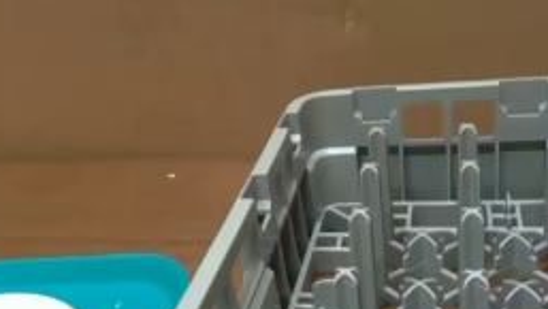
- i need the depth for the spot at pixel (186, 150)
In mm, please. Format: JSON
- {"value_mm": 690}
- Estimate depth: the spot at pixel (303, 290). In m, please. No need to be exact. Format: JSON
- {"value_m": 0.42}
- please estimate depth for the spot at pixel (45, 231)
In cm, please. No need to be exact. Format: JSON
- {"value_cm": 57}
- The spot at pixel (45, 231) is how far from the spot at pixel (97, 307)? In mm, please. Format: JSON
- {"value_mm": 150}
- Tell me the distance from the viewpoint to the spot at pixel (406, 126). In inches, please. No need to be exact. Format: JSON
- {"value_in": 19}
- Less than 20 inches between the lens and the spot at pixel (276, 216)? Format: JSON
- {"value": true}
